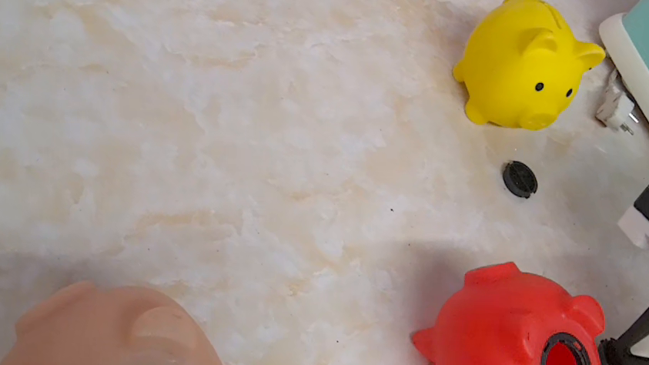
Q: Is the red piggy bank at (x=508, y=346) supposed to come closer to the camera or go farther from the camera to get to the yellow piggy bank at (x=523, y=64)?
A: farther
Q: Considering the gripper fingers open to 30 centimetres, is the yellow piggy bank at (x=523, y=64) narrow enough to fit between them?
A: yes
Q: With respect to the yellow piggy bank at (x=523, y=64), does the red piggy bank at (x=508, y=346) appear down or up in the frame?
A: down
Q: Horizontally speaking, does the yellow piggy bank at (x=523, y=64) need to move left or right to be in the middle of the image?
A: left
